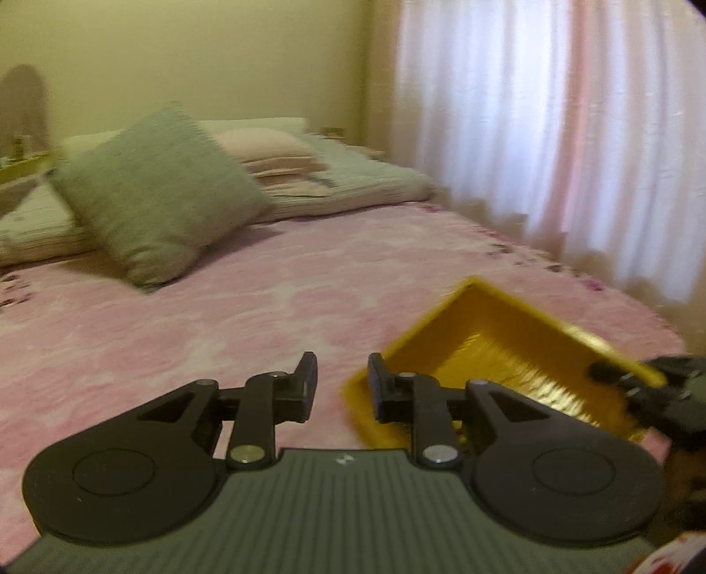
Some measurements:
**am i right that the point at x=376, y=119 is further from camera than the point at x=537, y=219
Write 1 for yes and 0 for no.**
1

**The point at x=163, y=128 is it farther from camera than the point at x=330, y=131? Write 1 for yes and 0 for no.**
0

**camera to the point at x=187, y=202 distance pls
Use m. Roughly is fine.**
The point at x=187, y=202 appears at a camera distance of 0.59 metres.

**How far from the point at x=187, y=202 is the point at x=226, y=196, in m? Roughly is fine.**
The actual distance between the point at x=226, y=196 and the point at x=187, y=202 is close to 0.09 metres.

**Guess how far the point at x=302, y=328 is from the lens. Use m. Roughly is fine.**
Along the camera's viewing axis, the point at x=302, y=328 is 0.49 metres out.

